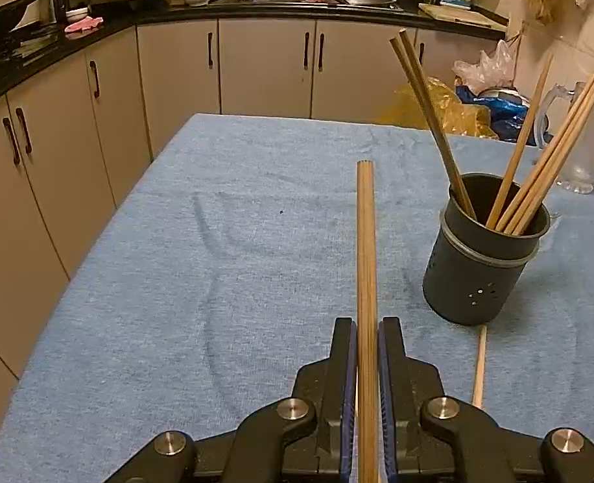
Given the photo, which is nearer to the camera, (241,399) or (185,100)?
(241,399)

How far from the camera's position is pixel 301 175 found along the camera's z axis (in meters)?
0.474

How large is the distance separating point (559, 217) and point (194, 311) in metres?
0.429

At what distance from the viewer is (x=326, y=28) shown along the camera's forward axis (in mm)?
1289

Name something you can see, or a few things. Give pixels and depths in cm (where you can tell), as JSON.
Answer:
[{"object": "dark grey utensil cup", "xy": [485, 261], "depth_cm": 25.4}, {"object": "blue cloth", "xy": [255, 248], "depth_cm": 37.2}, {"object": "clear plastic jug", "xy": [589, 138]}]

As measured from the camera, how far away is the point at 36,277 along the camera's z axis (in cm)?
97.9

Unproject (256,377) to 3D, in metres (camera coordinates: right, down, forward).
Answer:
(-0.031, 0.095, 0.268)

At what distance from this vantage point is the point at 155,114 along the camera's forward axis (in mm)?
1575

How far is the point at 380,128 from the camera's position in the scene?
1.913 ft

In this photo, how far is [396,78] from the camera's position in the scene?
1.372 meters

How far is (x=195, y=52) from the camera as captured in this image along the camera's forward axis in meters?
1.387

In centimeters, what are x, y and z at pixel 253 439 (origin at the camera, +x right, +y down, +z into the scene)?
(-1.0, 3.9, 7.2)

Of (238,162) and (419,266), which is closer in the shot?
(419,266)

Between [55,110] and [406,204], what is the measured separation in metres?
1.060

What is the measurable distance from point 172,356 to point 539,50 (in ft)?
4.094

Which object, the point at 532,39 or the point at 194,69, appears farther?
the point at 194,69

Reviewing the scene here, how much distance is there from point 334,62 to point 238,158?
104.7cm

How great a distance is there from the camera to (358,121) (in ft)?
4.938
